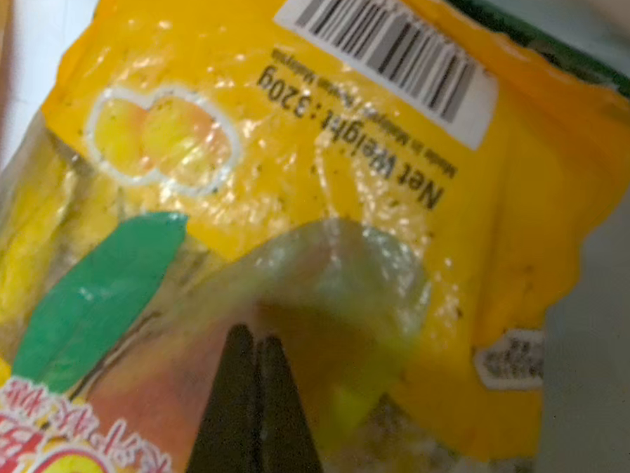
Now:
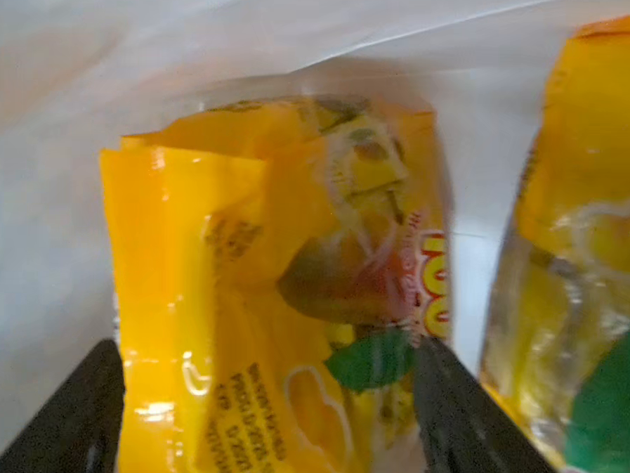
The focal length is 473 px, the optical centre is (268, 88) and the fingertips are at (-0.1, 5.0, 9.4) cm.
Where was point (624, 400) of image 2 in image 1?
[85, 307]
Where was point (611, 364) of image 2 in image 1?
[81, 262]
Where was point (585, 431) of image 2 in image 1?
[39, 339]
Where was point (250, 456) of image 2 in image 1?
out of view
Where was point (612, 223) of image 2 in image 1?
[130, 113]
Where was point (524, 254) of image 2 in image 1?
[35, 135]
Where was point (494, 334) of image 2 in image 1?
out of view
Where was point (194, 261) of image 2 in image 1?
out of view
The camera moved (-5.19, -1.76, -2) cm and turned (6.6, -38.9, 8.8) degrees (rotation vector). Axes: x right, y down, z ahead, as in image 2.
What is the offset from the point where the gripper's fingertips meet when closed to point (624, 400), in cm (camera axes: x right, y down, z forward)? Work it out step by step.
Match in image 1: (85, 307)
Lens distortion: small
Without the rotation = (85, 307) rotated by (-6.6, 38.9, -8.8) degrees = (461, 380)
Disparity in x = 461 − 624 = -163 px
Pixels from centre = 461 − 268 = 193 px
Depth = (focal length × move right − pixels from centre × move ahead) / disparity = (473 × (-5.19) − 193 × (-2)) / (-163) = (-2454.87 − (-386)) / (-163) = -2068.87 / (-163) = 12.7 cm
Right of the camera ≈ 9.6 cm
Down from the camera ≈ 7.9 cm
Offset = (right, down, depth) − fingertips = (9.6, 7.9, 12.7) − (-0.1, 5.0, 9.4) = (9.7, 2.9, 3.3) cm
Between the fingers? no
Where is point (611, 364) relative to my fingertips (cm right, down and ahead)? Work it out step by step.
Match in image 1: (81, 262)
Lens distortion: small
Without the rotation = (81, 262) rotated by (-6.6, 38.9, -8.8) degrees = (449, 329)
Disparity in x = 449 − 611 = -162 px
Pixels from centre = 449 − 268 = 181 px
Depth = (focal length × move right − pixels from centre × move ahead) / disparity = (473 × (-5.19) − 181 × (-2)) / (-162) = (-2454.87 − (-362)) / (-162) = -2092.87 / (-162) = 12.9 cm
Right of the camera ≈ 9.4 cm
Down from the camera ≈ 7.1 cm
Offset = (right, down, depth) − fingertips = (9.4, 7.1, 12.9) − (-0.1, 5.0, 9.4) = (9.5, 2.1, 3.5) cm
Between the fingers? no
